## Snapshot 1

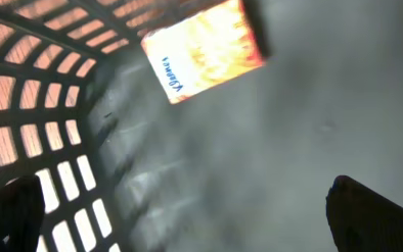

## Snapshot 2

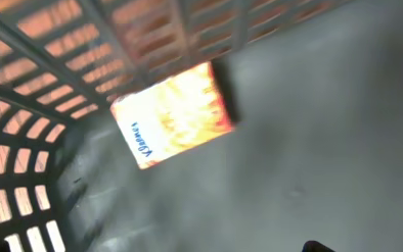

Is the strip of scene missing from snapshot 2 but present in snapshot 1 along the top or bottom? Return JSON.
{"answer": "bottom"}

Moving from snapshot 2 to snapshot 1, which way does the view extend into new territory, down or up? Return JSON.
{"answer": "down"}

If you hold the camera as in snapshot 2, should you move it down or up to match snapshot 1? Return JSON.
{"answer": "down"}

